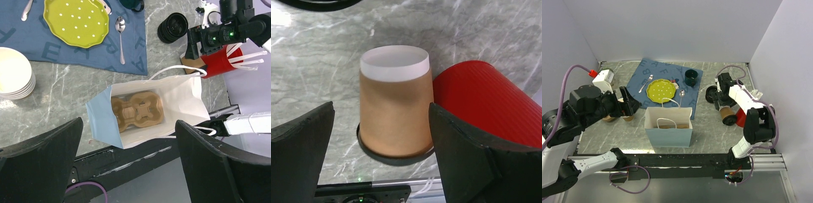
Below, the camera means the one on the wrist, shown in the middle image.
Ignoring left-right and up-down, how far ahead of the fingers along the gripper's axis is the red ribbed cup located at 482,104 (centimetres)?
1.6 centimeters

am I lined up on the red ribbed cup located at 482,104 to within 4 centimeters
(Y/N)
N

